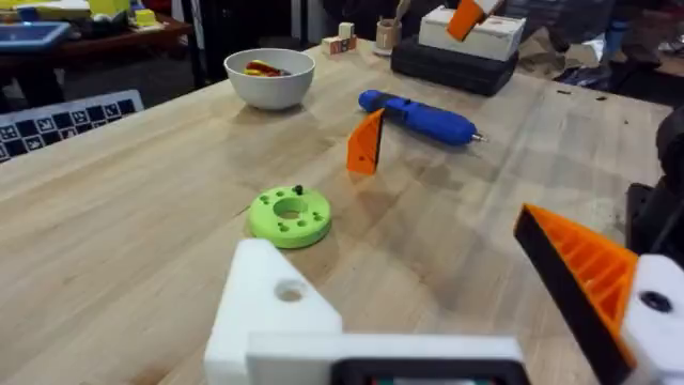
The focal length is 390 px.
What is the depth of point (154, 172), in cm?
50.2
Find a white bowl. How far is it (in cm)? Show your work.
Position in the image: (276, 92)
Edges: (230, 79), (311, 79)
Size in pixels = 311 − 230 = 81 px
Real size ≈ 12.8 cm
Depth = focal length × real size ÷ size in pixels = 390 × 12.8 ÷ 81 = 61.6 cm
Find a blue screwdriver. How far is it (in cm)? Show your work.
Position in the image: (433, 122)
Edges: (359, 97), (487, 140)
Size in pixels = √((487 − 359)² + (140 − 97)²) = 135 px
Real size ≈ 22.1 cm
Depth = focal length × real size ÷ size in pixels = 390 × 22.1 ÷ 135 = 63.8 cm
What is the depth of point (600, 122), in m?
0.70
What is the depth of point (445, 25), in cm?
79.0
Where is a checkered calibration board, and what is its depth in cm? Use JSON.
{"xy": [34, 127], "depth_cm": 128.6}
